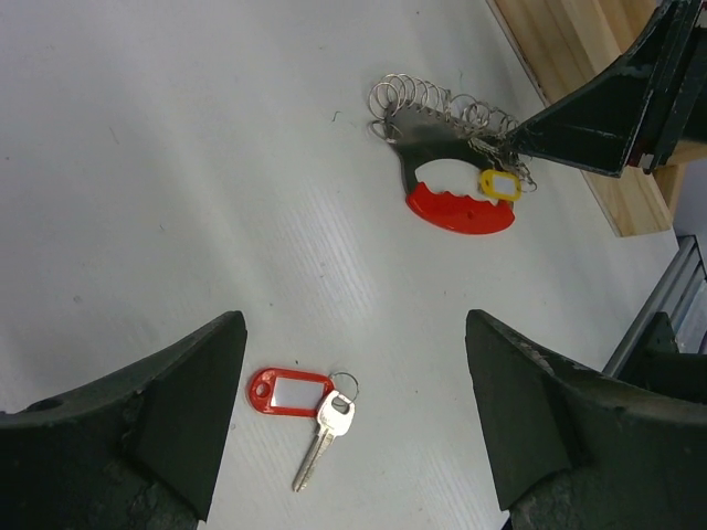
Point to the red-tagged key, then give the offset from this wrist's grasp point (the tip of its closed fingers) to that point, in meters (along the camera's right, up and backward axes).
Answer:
(318, 417), offset (-0.019, -0.060, -0.073)

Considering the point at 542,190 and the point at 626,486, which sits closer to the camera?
the point at 626,486

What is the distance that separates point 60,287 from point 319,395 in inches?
5.03

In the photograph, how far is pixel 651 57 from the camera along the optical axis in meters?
0.24

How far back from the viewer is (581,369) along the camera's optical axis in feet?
0.30

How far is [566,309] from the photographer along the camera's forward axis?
39.4 cm

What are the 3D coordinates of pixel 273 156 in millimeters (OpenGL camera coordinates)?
(-46, 57, -228)

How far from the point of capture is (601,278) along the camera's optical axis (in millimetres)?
444

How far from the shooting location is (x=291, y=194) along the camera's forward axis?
0.23 m

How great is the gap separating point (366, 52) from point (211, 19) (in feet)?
0.33

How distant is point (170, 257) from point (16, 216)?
0.06 meters

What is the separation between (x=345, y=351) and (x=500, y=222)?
6.88 inches

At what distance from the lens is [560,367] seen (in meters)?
0.09

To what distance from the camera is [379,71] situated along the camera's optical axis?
0.928 feet

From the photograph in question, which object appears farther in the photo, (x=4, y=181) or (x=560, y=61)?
(x=560, y=61)

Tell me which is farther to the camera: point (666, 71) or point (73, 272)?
point (666, 71)

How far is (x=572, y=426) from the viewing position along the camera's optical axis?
0.07 m

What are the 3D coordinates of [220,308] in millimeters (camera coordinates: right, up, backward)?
(-65, -21, -201)
